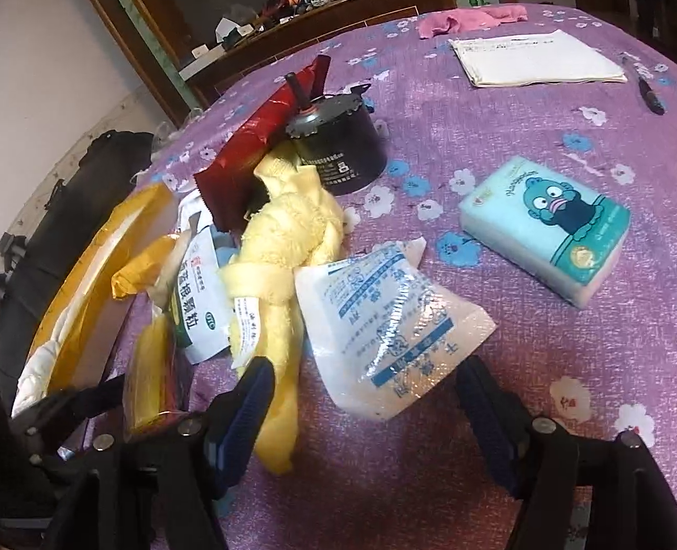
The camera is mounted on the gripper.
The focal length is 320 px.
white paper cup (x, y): No white paper cup in this image.
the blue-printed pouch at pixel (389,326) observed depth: 120 millimeters.
